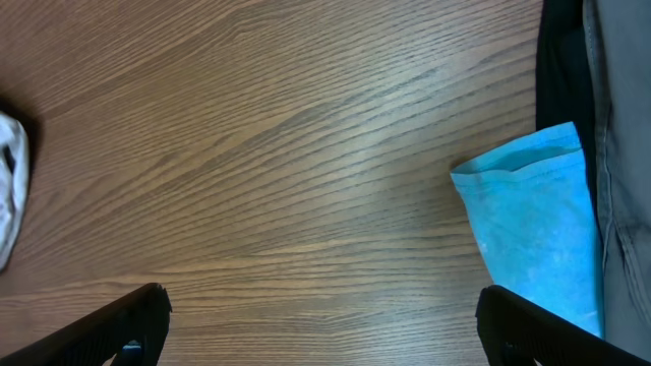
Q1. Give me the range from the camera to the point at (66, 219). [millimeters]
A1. 407mm.

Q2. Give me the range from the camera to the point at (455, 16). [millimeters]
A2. 240mm.

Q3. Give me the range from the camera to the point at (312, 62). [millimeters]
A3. 279mm.

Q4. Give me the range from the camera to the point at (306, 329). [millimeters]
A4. 328mm.

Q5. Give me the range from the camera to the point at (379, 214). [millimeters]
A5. 284mm.

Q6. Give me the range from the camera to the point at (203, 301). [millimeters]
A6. 362mm.

